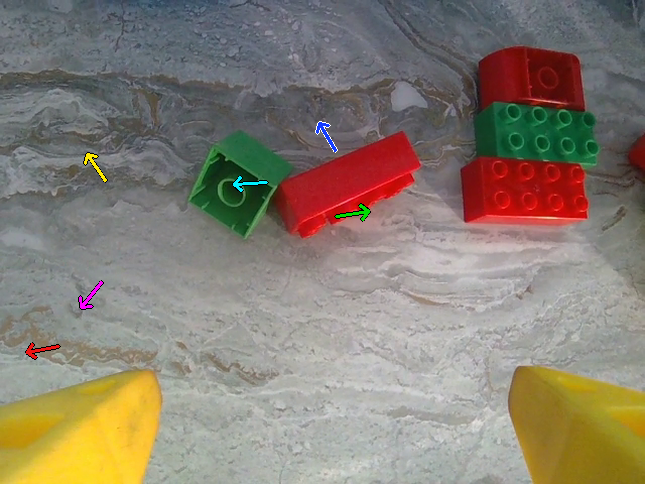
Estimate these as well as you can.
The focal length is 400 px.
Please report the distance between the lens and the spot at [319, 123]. 8.2 inches
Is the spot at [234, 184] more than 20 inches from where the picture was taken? no
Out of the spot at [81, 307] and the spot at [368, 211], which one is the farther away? the spot at [368, 211]
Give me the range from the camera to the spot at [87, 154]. 7.1 inches
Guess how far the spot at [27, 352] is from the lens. 6.5 inches
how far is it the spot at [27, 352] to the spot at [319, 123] 6.7 inches
